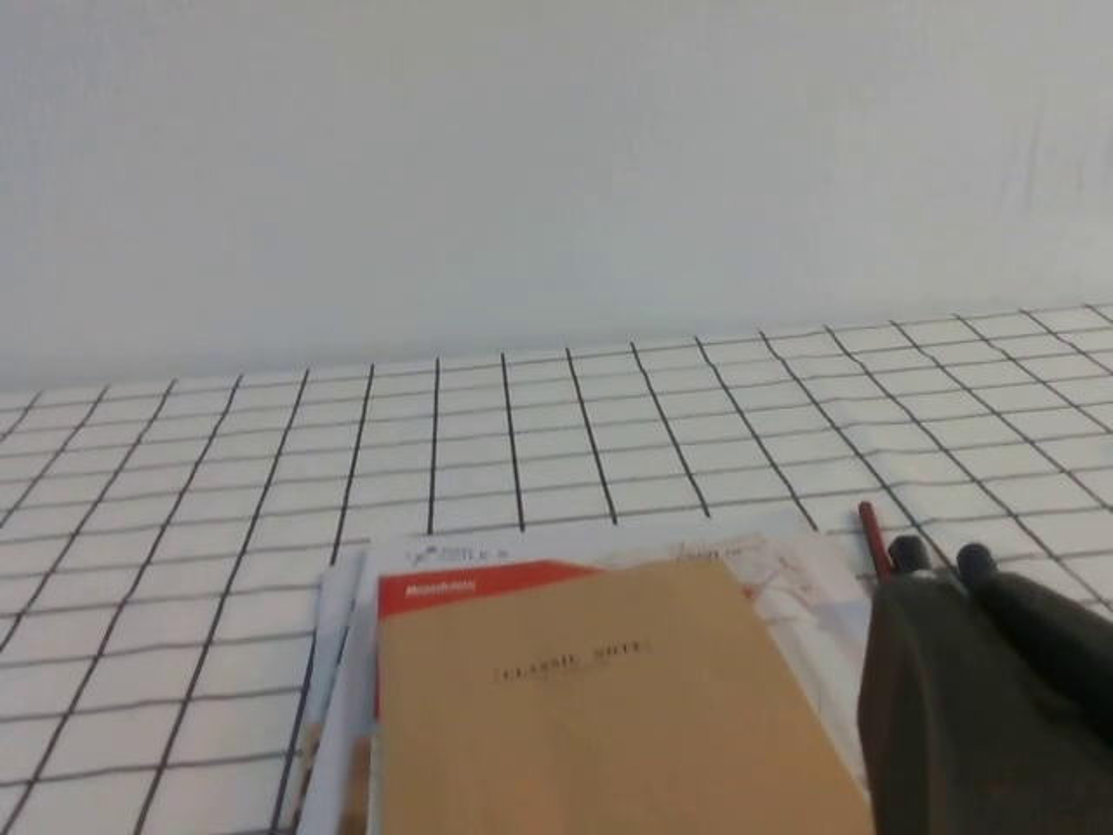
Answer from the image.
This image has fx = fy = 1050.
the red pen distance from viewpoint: 20.2 inches
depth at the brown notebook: 14.0 inches
